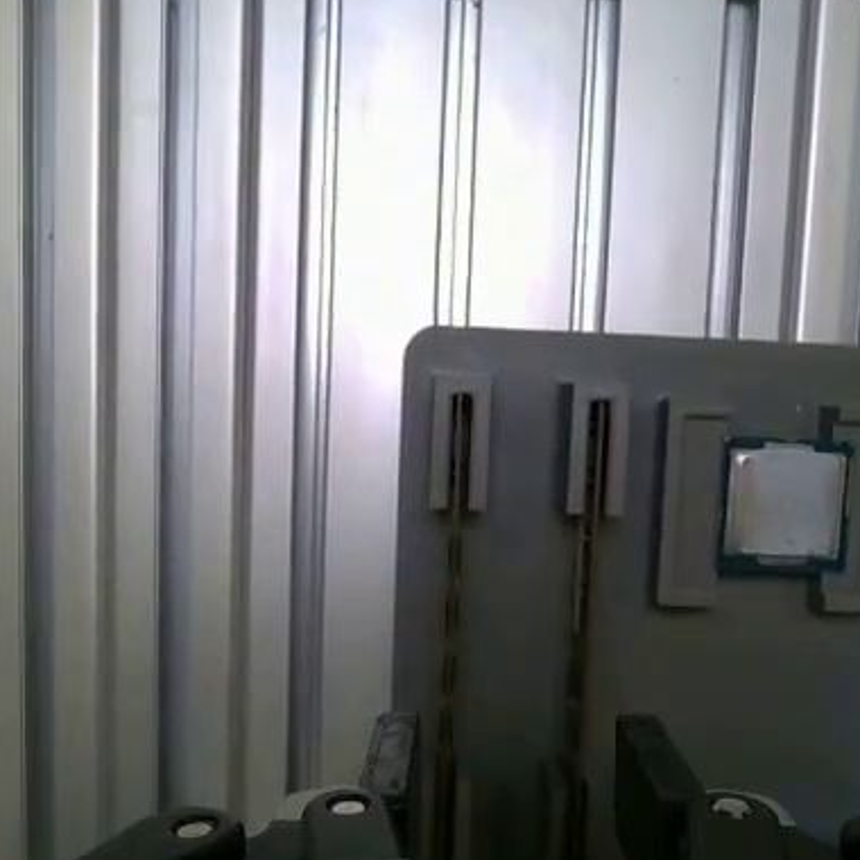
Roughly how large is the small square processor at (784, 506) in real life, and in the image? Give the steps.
True size ~ 3.5 cm
Edge pixels: (781, 572), (788, 443)
Apparent size = sqrt((788 - 781)**2 + (572 - 443)**2) = 129 px
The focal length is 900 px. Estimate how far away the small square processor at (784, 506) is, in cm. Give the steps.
Distance from the camera = focal length * true size / apparent size = 900 * 3.5 / 129 = 24.4 cm
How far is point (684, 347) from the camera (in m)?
0.25
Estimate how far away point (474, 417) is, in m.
0.23
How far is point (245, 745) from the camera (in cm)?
26.5
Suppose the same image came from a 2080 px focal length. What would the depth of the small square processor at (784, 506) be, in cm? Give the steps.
Distance from the camera = focal length * true size / apparent size = 2080 * 3.5 / 129 = 56.4 cm
